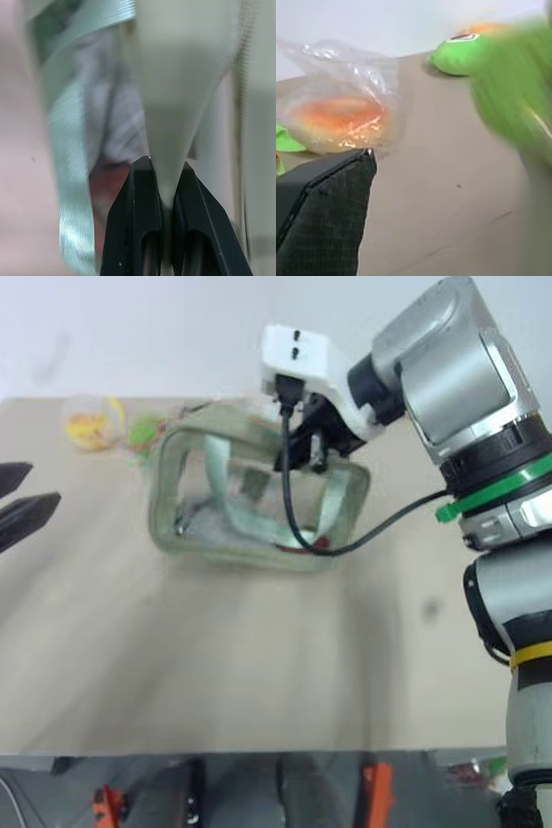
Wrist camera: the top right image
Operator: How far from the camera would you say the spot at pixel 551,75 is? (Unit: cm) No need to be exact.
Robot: approximately 19 cm
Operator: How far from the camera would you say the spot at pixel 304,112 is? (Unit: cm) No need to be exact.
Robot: approximately 54 cm
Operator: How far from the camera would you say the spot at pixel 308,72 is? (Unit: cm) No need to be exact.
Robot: approximately 59 cm
